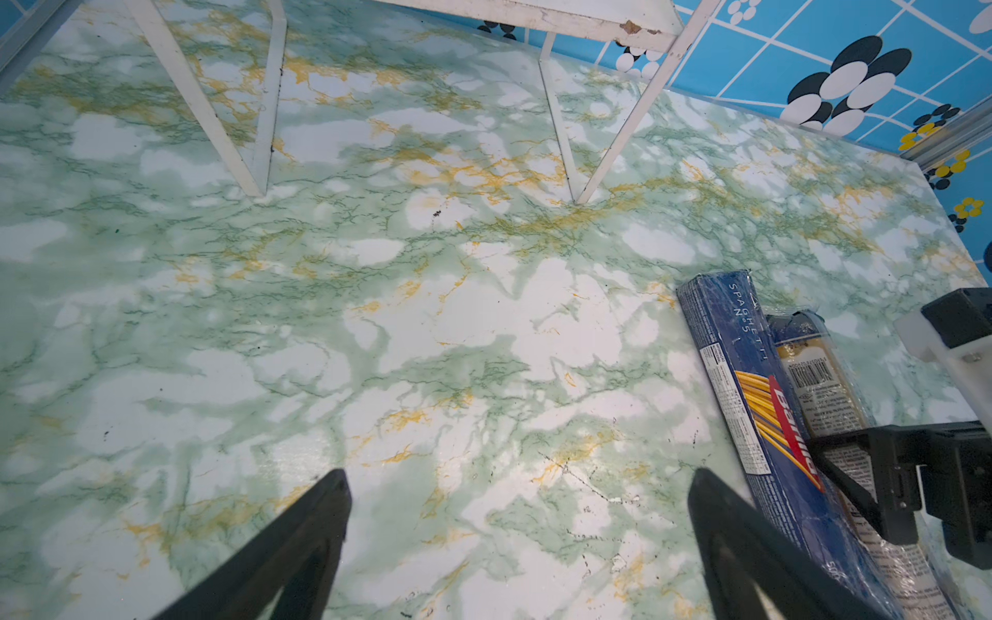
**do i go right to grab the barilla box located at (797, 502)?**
Yes.

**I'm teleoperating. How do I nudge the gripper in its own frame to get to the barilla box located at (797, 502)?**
Right 21.0 centimeters, down 16.3 centimeters and forward 10.0 centimeters.

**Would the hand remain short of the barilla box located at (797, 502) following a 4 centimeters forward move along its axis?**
Yes.

